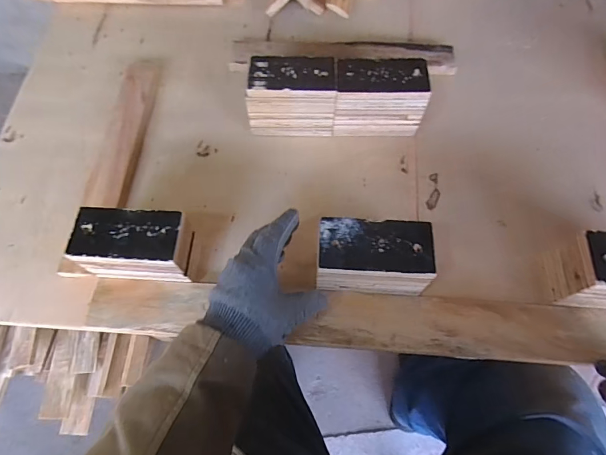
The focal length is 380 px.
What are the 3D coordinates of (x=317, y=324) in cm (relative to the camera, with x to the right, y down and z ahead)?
(1.6, 10.9, 43.4)

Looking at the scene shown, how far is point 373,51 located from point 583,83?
30.8 centimetres

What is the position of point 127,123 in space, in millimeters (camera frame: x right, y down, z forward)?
(-257, -151, 550)

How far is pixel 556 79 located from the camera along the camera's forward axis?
58.9 centimetres

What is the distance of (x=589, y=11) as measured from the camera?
644 millimetres

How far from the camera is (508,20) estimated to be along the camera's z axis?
638 millimetres

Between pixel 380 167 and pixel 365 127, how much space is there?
6.0 centimetres

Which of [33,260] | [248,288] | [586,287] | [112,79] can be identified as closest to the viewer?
[248,288]

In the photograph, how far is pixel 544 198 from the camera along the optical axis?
1.703 ft

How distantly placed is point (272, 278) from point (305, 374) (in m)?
0.67

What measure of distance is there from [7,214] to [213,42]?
0.41 meters

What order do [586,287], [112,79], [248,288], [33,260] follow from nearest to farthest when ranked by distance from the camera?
[248,288], [586,287], [33,260], [112,79]

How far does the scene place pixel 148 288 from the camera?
451 mm

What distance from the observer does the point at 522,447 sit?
1.507 ft

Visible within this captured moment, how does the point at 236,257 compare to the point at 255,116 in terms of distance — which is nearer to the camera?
the point at 236,257

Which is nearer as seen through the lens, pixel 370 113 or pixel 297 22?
pixel 370 113

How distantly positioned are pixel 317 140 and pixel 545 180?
30.9 centimetres

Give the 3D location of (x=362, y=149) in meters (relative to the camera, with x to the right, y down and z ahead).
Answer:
(0.084, -0.111, 0.553)

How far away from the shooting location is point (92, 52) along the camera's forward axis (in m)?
0.63

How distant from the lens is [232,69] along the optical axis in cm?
60.2

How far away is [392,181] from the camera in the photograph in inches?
20.92

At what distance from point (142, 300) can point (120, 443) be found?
18.7cm

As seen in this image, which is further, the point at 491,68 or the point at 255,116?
the point at 491,68
